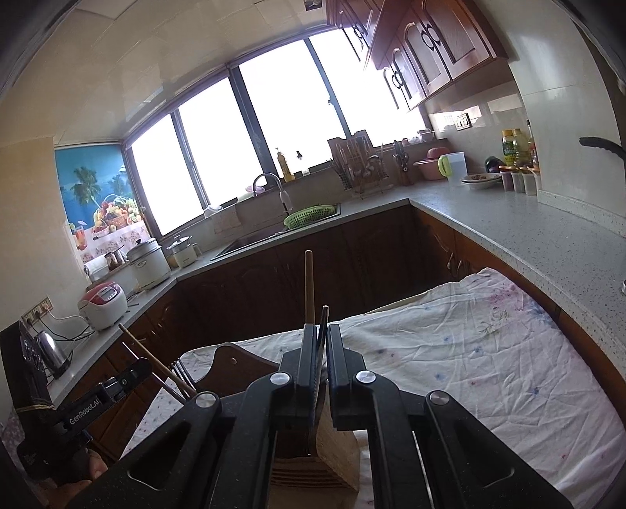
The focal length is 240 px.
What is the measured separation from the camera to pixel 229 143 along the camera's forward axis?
5.764 ft

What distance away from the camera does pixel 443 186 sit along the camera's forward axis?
1.059 m

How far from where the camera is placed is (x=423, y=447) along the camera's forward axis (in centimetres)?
5.6

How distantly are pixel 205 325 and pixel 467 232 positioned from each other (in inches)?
63.95

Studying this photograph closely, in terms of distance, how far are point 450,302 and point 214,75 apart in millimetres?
2311

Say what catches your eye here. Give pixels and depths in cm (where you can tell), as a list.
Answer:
- thin dark utensil (323, 325)
- fork (184, 370): 20.9 cm
- grey counter (528, 231)
- wooden handle (309, 286)

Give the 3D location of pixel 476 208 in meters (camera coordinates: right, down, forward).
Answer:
(0.486, -0.183, 0.611)

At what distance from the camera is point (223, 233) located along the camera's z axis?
1.871m

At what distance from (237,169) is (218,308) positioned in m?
1.162

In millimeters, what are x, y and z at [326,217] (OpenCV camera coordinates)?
(41, -269, 1266)

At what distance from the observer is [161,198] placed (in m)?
1.907

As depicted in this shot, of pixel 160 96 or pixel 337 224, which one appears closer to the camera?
pixel 337 224

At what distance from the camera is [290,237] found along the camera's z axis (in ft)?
4.044

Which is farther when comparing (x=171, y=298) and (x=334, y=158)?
(x=334, y=158)

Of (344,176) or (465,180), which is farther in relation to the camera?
(344,176)

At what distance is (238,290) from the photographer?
1415mm

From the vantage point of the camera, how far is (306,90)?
1581mm

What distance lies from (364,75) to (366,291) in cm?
173.6
